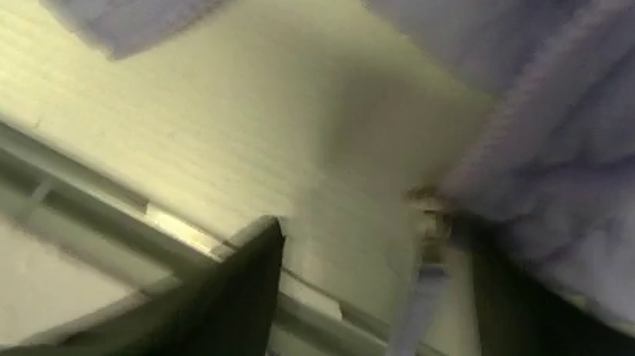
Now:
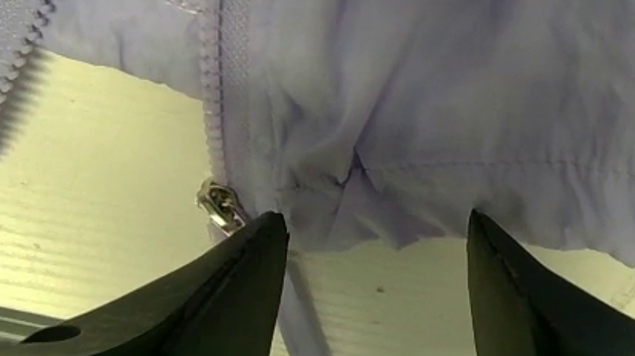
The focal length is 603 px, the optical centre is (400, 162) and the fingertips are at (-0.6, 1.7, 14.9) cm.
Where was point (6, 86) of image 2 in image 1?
out of view
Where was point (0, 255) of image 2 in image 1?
[127, 130]
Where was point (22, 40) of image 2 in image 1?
out of view
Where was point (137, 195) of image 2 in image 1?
[306, 127]
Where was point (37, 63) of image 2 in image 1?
out of view
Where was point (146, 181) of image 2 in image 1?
[324, 118]
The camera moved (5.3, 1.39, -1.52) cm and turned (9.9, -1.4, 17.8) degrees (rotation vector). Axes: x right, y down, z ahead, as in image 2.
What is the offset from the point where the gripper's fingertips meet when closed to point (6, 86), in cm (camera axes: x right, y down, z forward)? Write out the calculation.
Match in image 1: out of view, so can't triangulate
Depth by eye ≈ 13.6 cm
Right of the camera = (x − centre x) × depth / focal length = (6 − 400) × 13.6 / 603 = -8.9 cm
Down from the camera = (y − centre y) × depth / focal length = (86 − 162) × 13.6 / 603 = -1.7 cm
Offset = (right, down, depth) − fingertips = (-8.9, -1.7, 13.6) − (-0.6, 1.7, 14.9) = (-8.3, -3.4, -1.3) cm
If I closed now, would that point be between the fingertips? no
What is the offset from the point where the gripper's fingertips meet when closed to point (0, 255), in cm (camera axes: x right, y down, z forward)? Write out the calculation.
Match in image 1: (127, 130)
Lens distortion: small
Without the rotation = (127, 130) rotated by (-9.9, 1.4, -17.8) degrees = (159, 316)
Disparity in x = 159 − 0 = 159 px
Pixels from centre = 159 − 400 = -241 px
Depth = (focal length × move right − pixels from centre × move ahead) / disparity = (603 × 5.3 − (-241) × (-1.52)) / 159 = (3195.9 − 366.32) / 159 = 2829.58 / 159 = 17.8 cm
Right of the camera ≈ -12.0 cm
Down from the camera ≈ 2.8 cm
Offset = (right, down, depth) − fingertips = (-12.0, 2.8, 17.8) − (-0.6, 1.7, 14.9) = (-11.4, 1.1, 2.9) cm
If I closed now, would that point be between the fingertips? no
